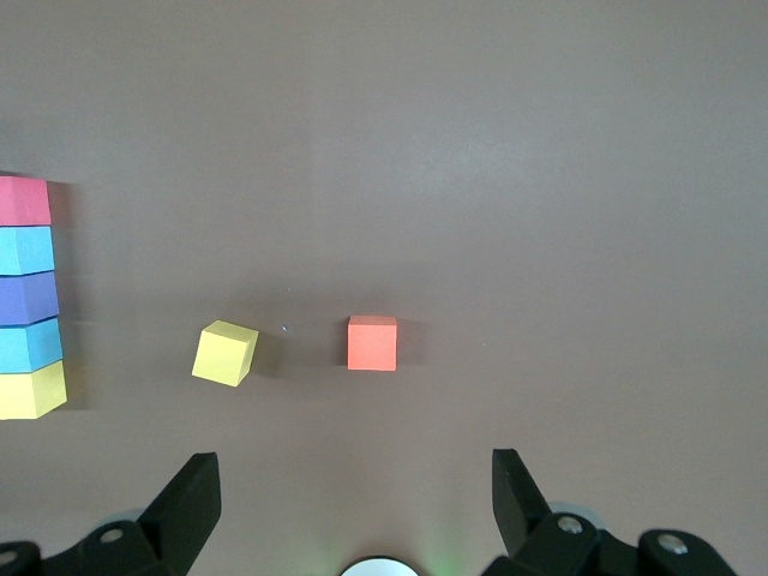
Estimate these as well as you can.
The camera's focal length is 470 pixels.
**Question:** Say how far the tool tip is from the orange cube. [metres]
**Answer:** 0.433

